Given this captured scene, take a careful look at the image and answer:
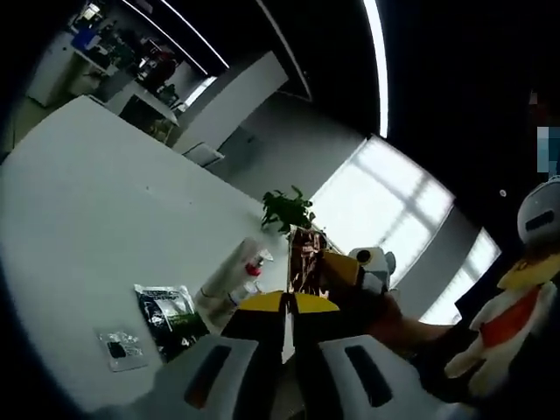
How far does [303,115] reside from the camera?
3274mm

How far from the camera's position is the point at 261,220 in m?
1.304

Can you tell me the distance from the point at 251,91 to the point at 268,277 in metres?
2.985

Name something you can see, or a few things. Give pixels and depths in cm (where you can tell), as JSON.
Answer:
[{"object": "potted plant", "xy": [289, 208], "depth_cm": 111.4}, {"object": "small clear packet", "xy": [120, 348]}, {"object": "white tube", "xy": [226, 278], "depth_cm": 31.0}, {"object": "white table", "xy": [87, 201]}, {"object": "red-capped bottle", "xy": [254, 262], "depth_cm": 35.0}]

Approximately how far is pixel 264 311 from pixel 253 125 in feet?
13.138

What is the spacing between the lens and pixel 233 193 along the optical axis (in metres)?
1.317

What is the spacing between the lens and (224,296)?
32.4 cm

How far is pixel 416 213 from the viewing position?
2153mm

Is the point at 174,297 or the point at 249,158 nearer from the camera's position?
the point at 174,297

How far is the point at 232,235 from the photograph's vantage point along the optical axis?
2.389 ft

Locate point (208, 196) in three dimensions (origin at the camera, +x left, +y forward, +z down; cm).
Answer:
(37.7, 86.7, -6.4)

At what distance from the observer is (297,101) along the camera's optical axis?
11.316ft

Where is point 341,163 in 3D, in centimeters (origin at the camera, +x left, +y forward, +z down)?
(-90.6, 276.2, -72.8)

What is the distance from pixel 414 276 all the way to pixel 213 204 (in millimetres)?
2521

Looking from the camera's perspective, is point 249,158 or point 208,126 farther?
point 249,158

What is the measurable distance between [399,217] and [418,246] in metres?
0.513

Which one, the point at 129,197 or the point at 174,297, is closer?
the point at 174,297

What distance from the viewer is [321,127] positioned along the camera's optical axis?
3.065m
